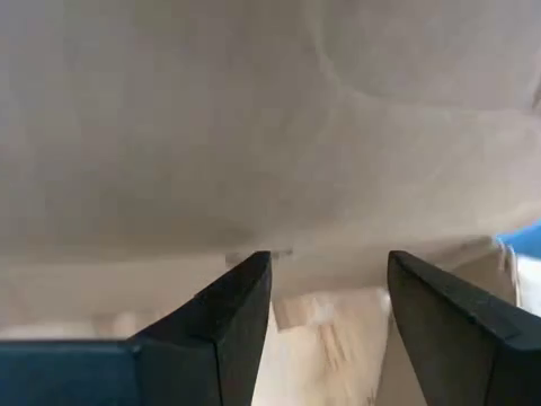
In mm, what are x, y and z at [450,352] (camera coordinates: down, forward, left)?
(30, 70, -36)

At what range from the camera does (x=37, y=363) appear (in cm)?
3.6

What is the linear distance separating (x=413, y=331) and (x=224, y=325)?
0.050 metres

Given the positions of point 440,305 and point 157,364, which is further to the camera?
point 440,305

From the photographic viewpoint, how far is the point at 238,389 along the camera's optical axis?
0.070m

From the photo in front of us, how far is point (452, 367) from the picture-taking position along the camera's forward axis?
0.226ft

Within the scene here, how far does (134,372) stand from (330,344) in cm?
23.2

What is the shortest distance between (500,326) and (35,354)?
0.066m

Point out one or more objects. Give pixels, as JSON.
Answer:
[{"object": "cardboard wall", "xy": [274, 134]}]

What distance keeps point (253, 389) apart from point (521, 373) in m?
0.056

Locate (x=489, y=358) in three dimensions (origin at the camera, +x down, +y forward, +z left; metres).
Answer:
(0.026, 0.058, -0.037)

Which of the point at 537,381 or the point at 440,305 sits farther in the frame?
the point at 440,305

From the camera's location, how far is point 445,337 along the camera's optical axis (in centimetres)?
7.1

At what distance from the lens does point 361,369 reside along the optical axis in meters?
0.245

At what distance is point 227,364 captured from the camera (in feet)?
0.203

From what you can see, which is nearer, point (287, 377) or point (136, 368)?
point (136, 368)

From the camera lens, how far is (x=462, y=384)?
0.065 metres

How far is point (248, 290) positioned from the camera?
7.8 centimetres
